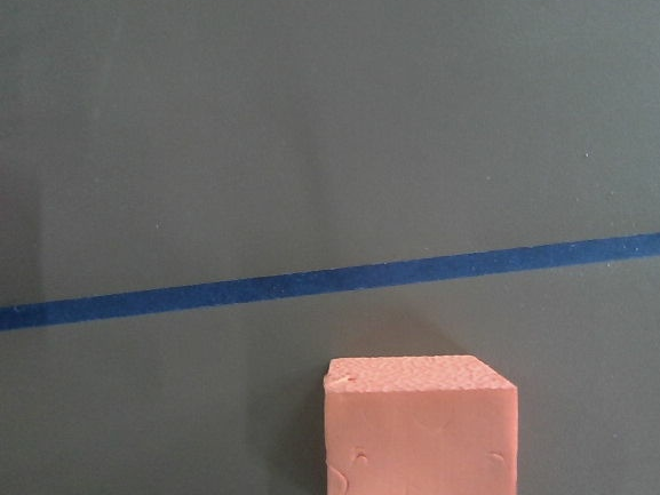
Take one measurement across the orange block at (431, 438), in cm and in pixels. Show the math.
Real size ~ 5.7 cm
Endpoints: (326, 438), (516, 438)
Size in pixels = 516 - 326 = 190 px
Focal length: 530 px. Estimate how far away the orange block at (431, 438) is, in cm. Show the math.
Distance = focal length * real size / size in pixels = 530 * 5.7 / 190 = 15.9 cm
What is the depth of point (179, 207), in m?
0.220
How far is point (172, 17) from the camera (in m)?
0.222
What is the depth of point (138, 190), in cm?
22.0
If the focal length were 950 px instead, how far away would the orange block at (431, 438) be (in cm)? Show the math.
Distance = focal length * real size / size in pixels = 950 * 5.7 / 190 = 28.5 cm
